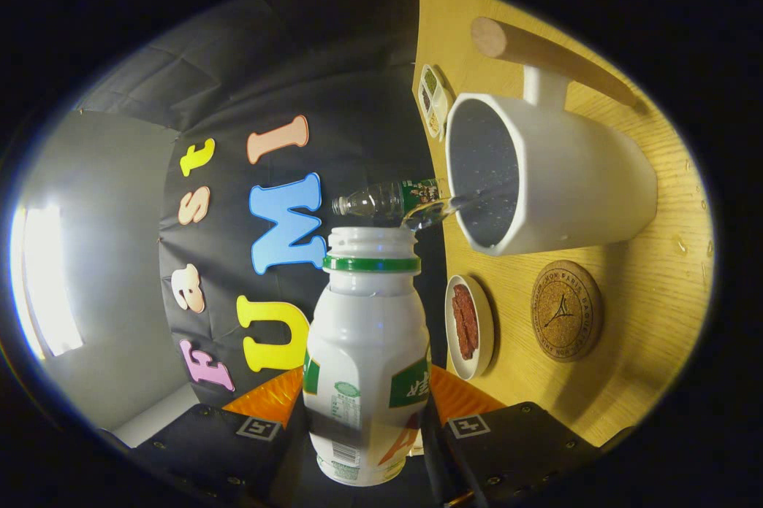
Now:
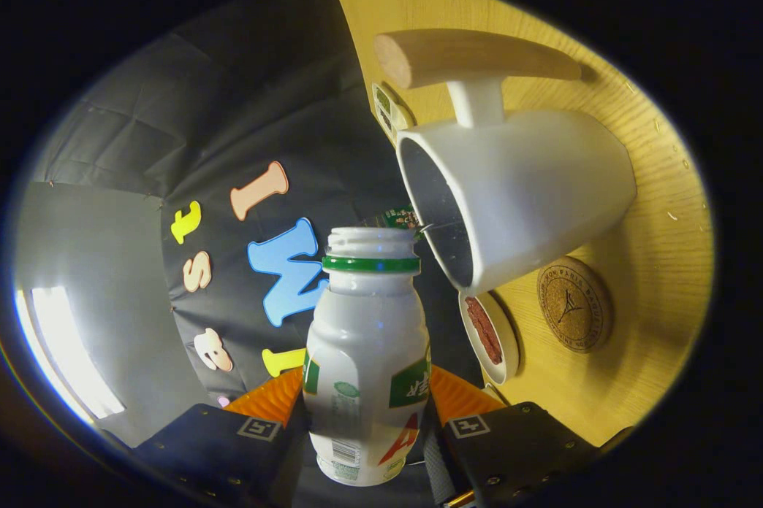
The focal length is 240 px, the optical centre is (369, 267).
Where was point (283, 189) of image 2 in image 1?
[301, 142]
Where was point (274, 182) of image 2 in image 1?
[295, 134]
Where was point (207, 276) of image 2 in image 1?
[202, 211]
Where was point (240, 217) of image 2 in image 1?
[252, 160]
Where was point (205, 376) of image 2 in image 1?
[173, 315]
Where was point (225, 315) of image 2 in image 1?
[210, 254]
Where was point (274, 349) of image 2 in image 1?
[250, 297]
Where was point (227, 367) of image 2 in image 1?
[198, 308]
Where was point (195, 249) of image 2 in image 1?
[198, 183]
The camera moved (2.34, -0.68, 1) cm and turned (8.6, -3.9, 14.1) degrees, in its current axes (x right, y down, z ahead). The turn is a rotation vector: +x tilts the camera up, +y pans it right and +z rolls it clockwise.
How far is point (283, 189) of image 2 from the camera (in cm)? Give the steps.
In image 1: (301, 142)
Lens distortion: too large to triangulate
Estimated depth ≈ 81.2 cm
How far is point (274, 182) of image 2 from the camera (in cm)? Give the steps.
In image 1: (295, 134)
Lens distortion: too large to triangulate
Estimated depth ≈ 81.8 cm
